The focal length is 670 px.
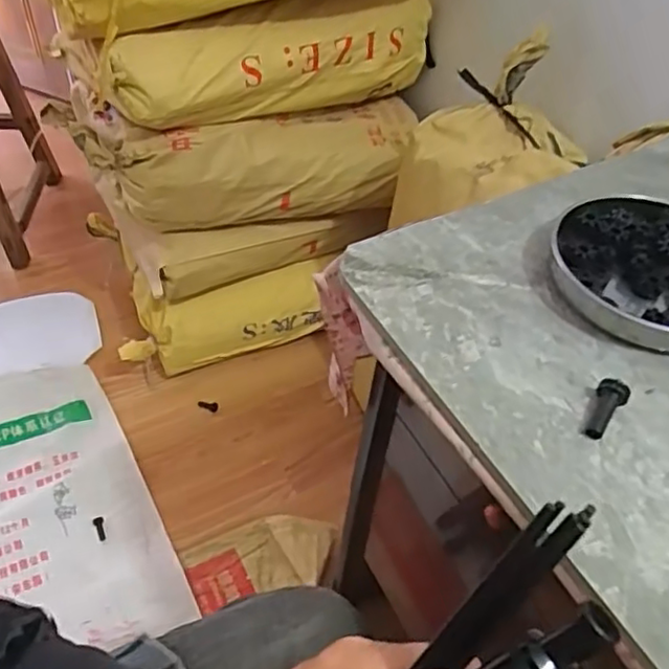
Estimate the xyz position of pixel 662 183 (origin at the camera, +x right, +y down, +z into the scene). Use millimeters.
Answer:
(278, -130, 595)

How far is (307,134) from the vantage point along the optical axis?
1188 mm

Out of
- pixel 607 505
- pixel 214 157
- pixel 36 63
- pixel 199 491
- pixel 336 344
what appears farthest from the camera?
pixel 36 63

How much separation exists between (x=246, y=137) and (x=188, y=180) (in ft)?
0.408

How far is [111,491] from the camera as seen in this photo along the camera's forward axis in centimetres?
119.8

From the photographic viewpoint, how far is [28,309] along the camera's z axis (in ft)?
4.868

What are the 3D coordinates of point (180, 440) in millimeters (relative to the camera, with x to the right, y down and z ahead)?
(-300, 205, 1285)

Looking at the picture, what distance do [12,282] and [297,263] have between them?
764 mm

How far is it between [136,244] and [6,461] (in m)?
0.478

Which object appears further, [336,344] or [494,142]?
[494,142]

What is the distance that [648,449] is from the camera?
0.415 m

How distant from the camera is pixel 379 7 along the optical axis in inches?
44.47

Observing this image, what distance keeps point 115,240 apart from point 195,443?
22.31 inches

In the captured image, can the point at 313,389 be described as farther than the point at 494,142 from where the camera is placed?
Yes

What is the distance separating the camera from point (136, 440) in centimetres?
127.8

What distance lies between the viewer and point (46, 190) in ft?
5.759

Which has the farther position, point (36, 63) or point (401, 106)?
point (36, 63)

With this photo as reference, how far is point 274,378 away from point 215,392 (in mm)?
130

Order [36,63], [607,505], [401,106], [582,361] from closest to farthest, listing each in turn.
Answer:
[607,505] → [582,361] → [401,106] → [36,63]

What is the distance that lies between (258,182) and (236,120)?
11.2 cm

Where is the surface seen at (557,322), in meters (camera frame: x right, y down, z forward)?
(0.153, -0.009, 0.481)

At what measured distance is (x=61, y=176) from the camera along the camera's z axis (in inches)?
74.14

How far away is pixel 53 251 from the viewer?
66.37 inches
